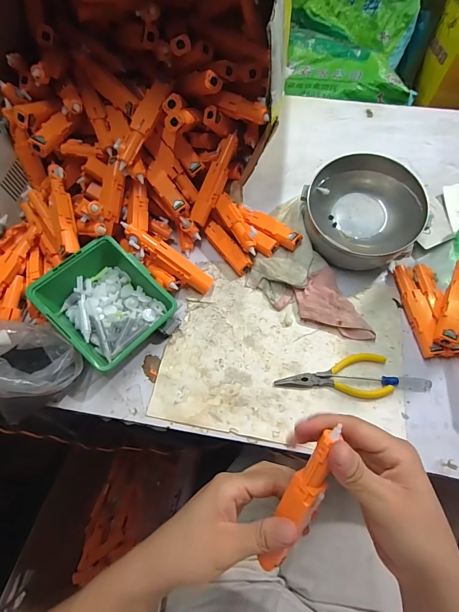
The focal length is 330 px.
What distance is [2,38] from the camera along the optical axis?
0.36 metres

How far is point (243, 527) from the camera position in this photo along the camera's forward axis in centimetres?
23.9

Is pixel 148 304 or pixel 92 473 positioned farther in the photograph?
pixel 92 473

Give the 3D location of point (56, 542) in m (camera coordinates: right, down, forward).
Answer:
(-0.374, 0.511, 0.740)

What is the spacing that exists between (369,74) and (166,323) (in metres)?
0.60

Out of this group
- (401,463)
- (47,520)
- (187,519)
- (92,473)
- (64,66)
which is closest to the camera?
(401,463)

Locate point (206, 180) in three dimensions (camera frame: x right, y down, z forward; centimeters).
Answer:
(-2.9, -16.3, 42.4)

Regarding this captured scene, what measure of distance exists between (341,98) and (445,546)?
2.195ft

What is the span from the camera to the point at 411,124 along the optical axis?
54.8 cm

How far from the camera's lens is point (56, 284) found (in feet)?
1.24

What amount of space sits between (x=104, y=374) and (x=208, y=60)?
0.38 metres

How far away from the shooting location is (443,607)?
200 mm

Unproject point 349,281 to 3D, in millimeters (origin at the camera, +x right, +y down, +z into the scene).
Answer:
(159, -33, 431)

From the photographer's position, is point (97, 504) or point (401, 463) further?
point (97, 504)

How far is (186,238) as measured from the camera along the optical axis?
44.8 cm

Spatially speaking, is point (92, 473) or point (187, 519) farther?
point (92, 473)

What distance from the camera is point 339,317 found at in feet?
1.31

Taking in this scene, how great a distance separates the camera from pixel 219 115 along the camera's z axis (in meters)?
0.40

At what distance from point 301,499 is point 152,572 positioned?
120 millimetres

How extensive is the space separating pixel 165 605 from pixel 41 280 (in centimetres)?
39.2

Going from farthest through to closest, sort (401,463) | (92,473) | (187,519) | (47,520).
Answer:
(92,473) → (47,520) → (187,519) → (401,463)

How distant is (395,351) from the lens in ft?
1.28

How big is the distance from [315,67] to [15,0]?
49.4 centimetres
